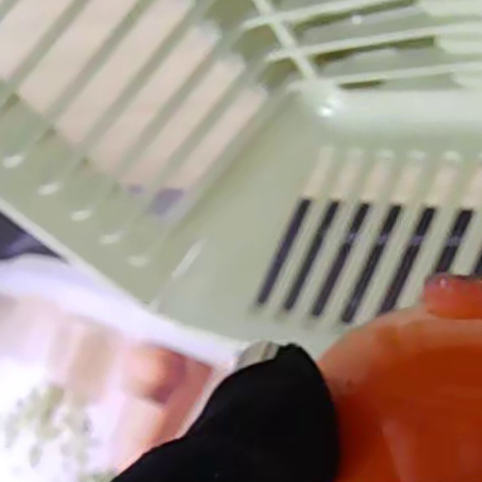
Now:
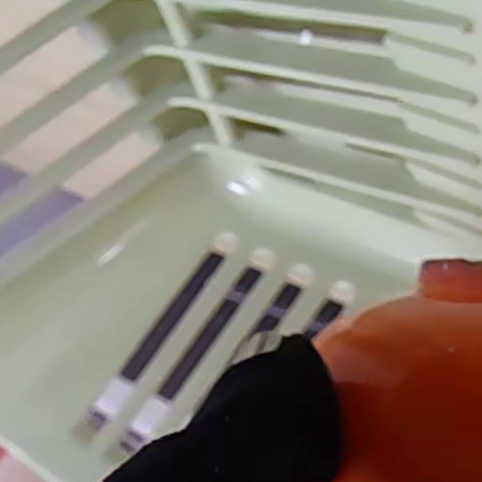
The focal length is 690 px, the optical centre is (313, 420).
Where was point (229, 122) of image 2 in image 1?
[310, 59]
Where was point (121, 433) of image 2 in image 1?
[279, 305]
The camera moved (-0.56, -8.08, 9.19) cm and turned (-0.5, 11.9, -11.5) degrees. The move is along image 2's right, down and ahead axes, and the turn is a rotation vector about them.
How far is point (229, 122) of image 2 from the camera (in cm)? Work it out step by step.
In image 1: (310, 59)
Lens distortion: small
Corrected for the turn = (310, 59) rotated by (0.5, -11.9, 11.5) degrees = (240, 39)
Disparity in y = 39 - 122 = -83 px
Pixels from centre = 39 - 420 = -381 px
Depth = (focal length × move down - pixels from centre × move ahead) / disparity = (690 × (-8.08) - (-381) × 9.19) / (-83) = (-5575.2 - (-3501.39)) / (-83) = -2073.81 / (-83) = 25.0 cm
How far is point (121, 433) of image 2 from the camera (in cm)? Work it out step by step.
In image 1: (279, 305)
Lens distortion: small
Corrected for the turn = (279, 305) rotated by (0.5, -11.9, 11.5) degrees = (158, 276)
Disparity in y = 276 - 433 = -157 px
Pixels from centre = 276 - 420 = -144 px
Depth = (focal length × move down - pixels from centre × move ahead) / disparity = (690 × (-8.08) - (-144) × 9.19) / (-157) = (-5575.2 - (-1323.36)) / (-157) = -4251.84 / (-157) = 27.1 cm
